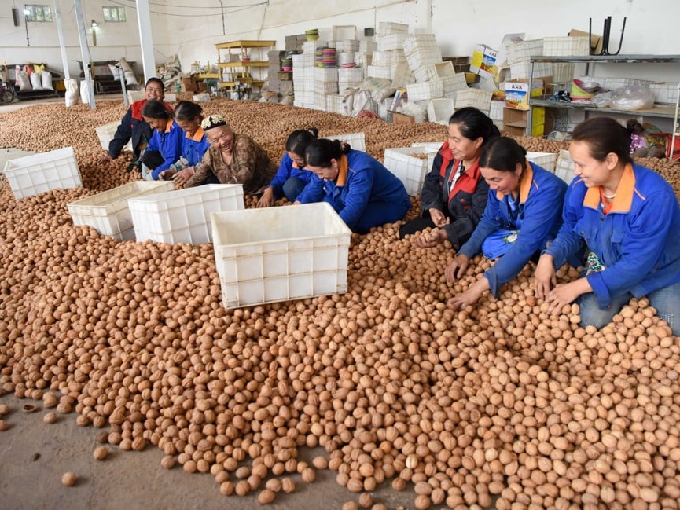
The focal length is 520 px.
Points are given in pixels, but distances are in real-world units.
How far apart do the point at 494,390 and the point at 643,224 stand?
74 centimetres

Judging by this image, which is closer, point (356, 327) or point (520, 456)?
point (520, 456)

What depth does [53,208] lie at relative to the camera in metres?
3.50

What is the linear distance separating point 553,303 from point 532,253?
0.82ft

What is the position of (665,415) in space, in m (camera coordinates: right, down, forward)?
(0.97, 0.48, 1.51)

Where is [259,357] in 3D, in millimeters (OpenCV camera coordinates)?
(-297, 379, 1912)

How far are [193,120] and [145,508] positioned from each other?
2.82m

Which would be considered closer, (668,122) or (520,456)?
(520,456)

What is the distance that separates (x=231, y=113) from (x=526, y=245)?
23.9 ft

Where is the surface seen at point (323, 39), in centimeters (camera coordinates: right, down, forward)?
(-31, -410, 987)

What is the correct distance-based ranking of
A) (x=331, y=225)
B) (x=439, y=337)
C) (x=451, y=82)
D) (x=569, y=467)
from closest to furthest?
(x=569, y=467)
(x=439, y=337)
(x=331, y=225)
(x=451, y=82)

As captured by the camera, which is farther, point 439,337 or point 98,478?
point 439,337

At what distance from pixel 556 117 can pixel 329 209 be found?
5.05 metres

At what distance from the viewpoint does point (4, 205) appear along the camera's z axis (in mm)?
3745

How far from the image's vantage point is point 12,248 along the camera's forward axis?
2996 millimetres

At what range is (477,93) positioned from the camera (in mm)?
6740

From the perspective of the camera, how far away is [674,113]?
4647 mm

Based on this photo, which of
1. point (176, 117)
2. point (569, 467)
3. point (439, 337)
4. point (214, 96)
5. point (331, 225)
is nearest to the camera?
point (569, 467)

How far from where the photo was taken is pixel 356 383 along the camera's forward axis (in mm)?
1774

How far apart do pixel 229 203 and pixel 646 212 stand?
194cm

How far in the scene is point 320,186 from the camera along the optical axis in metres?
3.10

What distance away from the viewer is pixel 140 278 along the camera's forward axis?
7.87 feet

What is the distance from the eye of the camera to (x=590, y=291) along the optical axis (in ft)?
6.37
